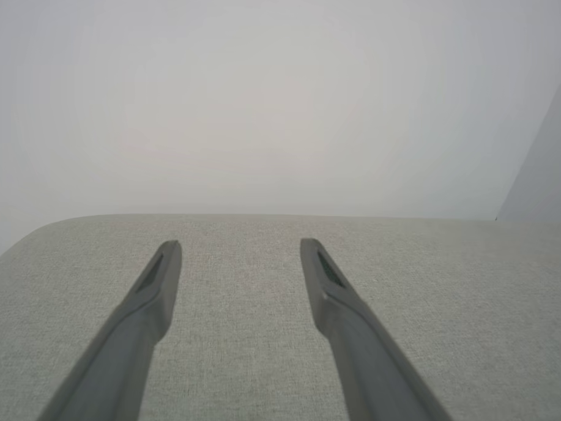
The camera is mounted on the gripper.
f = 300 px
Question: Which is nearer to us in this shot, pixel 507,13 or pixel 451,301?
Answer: Pixel 451,301.

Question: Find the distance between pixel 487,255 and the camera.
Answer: 404 millimeters.

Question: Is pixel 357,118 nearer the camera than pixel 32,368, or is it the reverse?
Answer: Pixel 32,368.

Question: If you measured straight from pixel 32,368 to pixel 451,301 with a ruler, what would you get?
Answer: 378 millimeters.

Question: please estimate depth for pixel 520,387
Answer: 248 millimeters.

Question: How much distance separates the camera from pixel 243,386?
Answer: 224 millimeters.

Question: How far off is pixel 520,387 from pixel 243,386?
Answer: 213 millimeters.

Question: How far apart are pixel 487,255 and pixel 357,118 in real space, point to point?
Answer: 335 millimeters.

